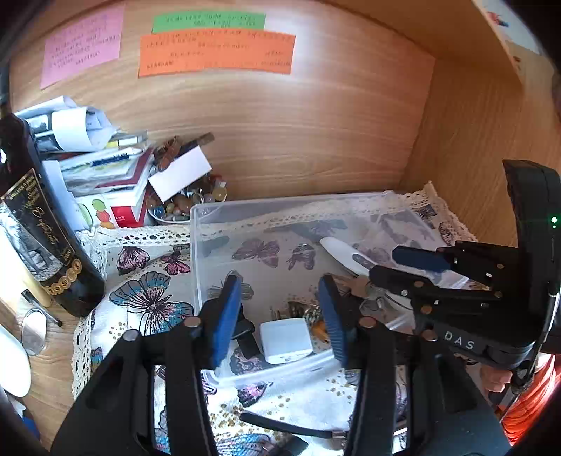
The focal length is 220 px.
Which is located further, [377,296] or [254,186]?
[254,186]

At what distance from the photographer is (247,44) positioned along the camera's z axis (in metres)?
0.201

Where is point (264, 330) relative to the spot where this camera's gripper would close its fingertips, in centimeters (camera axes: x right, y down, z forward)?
(-1.1, 4.2, 1.5)

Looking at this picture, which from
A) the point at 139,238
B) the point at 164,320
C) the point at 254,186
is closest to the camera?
the point at 164,320

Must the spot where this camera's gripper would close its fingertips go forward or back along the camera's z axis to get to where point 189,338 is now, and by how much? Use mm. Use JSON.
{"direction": "back", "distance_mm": 63}

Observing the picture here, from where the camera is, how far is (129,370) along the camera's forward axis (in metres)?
0.046

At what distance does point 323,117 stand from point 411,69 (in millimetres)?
225

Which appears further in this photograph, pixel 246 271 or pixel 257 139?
pixel 257 139

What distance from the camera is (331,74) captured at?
261 millimetres

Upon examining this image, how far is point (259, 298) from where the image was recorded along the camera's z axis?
20.5 cm

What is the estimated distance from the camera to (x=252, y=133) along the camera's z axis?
29.1 cm

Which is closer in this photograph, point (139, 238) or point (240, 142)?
point (139, 238)

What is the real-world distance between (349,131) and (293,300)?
29.4 centimetres

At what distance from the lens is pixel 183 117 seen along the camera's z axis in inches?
9.48

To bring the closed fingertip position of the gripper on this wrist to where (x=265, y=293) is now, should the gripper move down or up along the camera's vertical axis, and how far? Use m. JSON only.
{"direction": "down", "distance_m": 0.034}

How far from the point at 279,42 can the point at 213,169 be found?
212mm

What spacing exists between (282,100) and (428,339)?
0.314 m

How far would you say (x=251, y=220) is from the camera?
10.93 inches

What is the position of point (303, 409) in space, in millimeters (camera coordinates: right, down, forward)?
(18, 147, 125)

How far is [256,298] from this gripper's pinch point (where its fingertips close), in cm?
8.7

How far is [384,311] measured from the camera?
0.202m

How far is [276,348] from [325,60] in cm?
35.4

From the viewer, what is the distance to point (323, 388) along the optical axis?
0.457 feet

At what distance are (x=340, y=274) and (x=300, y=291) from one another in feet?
0.181

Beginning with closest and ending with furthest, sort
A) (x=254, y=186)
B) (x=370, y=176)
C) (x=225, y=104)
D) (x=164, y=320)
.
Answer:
1. (x=164, y=320)
2. (x=225, y=104)
3. (x=254, y=186)
4. (x=370, y=176)

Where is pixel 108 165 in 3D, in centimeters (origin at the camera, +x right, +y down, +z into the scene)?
(-16.2, -5.7, 14.8)

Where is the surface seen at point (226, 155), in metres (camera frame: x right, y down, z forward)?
(-0.080, -0.105, 0.299)
